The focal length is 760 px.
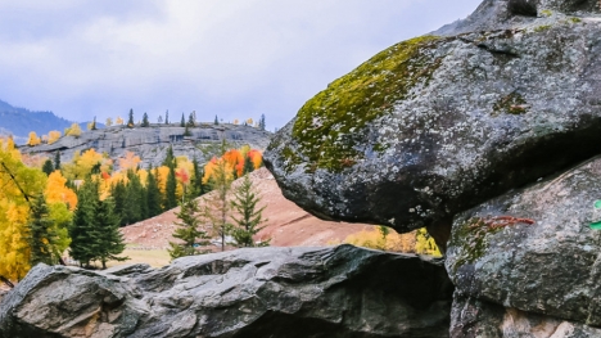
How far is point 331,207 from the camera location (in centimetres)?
1429

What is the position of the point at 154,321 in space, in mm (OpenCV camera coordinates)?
(-3580, 3752, 18189)

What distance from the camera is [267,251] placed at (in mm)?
20752

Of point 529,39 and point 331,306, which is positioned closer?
point 529,39

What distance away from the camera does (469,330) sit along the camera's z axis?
43.0ft

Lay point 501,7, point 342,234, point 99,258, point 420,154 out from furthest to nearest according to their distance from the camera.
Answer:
point 342,234, point 99,258, point 501,7, point 420,154

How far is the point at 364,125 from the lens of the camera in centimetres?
1420

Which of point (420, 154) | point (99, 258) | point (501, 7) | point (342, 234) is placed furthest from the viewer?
point (342, 234)

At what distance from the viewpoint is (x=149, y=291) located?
1985 cm

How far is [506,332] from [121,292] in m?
9.73

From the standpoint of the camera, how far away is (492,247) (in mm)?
12598

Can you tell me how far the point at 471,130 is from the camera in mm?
13373

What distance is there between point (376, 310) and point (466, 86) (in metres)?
7.63

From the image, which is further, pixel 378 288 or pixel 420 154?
pixel 378 288

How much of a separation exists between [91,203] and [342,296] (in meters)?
44.9

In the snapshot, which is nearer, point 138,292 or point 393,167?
point 393,167

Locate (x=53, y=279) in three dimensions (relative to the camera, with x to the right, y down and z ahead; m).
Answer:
(-6.10, 2.73, 18.04)

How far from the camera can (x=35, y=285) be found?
17922 mm

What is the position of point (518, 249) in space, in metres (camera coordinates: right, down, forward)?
(3.33, 1.27, 12.23)

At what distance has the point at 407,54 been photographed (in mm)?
14873

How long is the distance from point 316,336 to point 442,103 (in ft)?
25.7

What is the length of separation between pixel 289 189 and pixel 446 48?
391 centimetres

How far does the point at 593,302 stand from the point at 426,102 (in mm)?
4354
